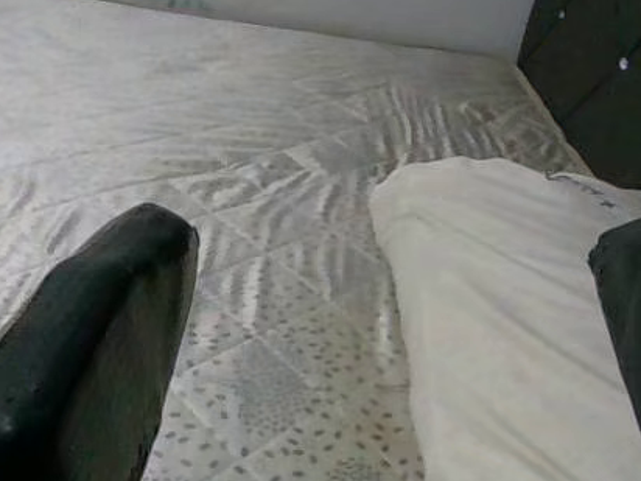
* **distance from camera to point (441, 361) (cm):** 47.2
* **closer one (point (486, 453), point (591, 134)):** point (486, 453)
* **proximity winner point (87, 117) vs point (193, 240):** point (193, 240)
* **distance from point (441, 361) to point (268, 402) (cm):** 16.6
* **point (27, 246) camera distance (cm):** 67.0
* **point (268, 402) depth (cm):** 55.5
